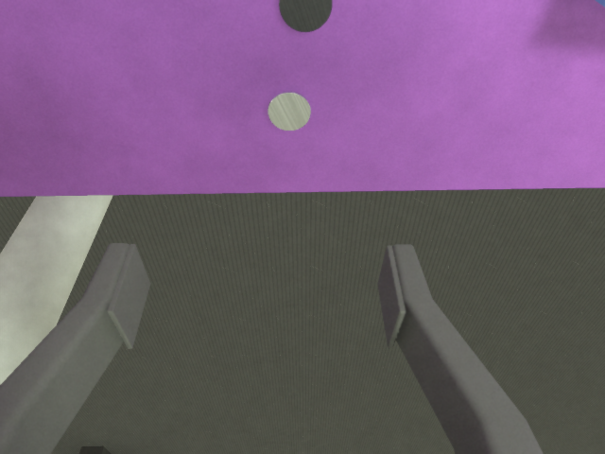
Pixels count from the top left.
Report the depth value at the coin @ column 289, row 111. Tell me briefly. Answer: Measured from the camera, the coin @ column 289, row 111 is 0.6 feet away.
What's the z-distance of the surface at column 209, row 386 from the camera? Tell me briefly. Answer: The distance between the lens and the surface at column 209, row 386 is 6.8 feet.
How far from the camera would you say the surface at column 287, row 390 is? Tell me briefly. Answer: The surface at column 287, row 390 is at a depth of 6.9 feet.
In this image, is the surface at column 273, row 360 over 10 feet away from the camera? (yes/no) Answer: no
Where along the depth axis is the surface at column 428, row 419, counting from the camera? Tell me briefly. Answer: From the viewpoint of this photo, the surface at column 428, row 419 is 7.9 feet away.
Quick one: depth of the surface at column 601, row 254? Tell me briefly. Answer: The camera sees the surface at column 601, row 254 at a depth of 4.7 feet.
